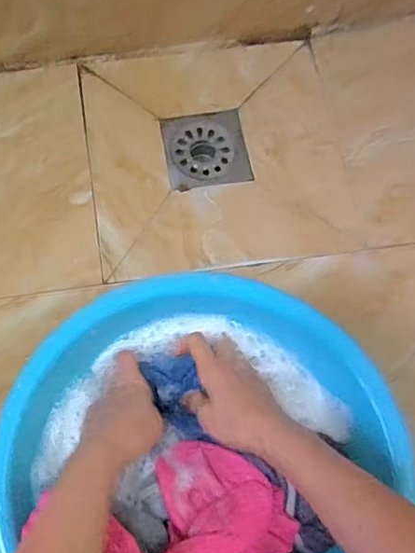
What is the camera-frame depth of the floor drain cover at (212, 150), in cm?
66.1
